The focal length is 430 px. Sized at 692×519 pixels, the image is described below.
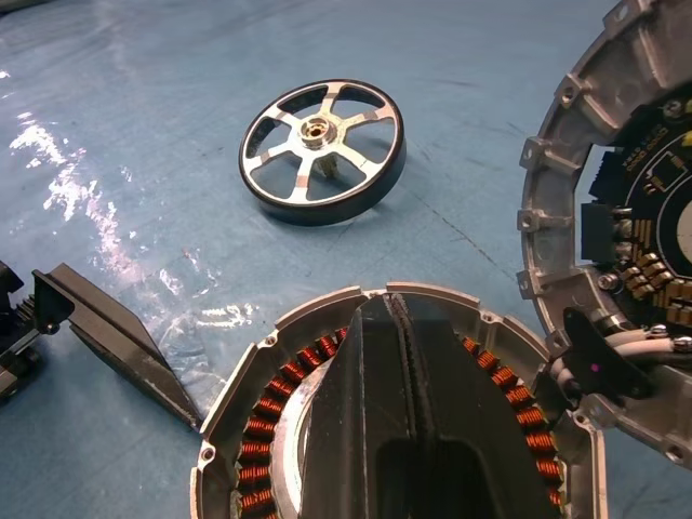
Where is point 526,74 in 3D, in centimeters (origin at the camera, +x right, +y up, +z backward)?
(11.7, 11.9, -26.5)

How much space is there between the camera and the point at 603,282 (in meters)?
0.095

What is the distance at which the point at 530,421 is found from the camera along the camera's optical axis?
10.7 cm

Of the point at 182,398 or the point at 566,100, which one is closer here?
the point at 566,100

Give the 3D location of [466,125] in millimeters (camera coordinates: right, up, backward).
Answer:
(71, 76, -238)

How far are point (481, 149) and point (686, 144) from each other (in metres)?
0.149

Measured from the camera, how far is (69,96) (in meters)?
0.336

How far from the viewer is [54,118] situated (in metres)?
0.314

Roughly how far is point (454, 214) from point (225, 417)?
0.132 meters

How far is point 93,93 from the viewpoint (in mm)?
333

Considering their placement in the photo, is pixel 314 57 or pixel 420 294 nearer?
pixel 420 294

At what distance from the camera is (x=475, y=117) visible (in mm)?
242

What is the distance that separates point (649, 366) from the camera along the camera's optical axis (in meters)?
0.086

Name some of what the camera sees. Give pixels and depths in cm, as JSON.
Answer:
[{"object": "opened lid", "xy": [617, 217], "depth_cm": 9.1}, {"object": "spoked wheel", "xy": [321, 150], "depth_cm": 19.9}]

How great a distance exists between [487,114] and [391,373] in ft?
0.712

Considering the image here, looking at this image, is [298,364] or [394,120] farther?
[394,120]

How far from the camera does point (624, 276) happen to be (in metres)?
0.090

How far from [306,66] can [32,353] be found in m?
0.250
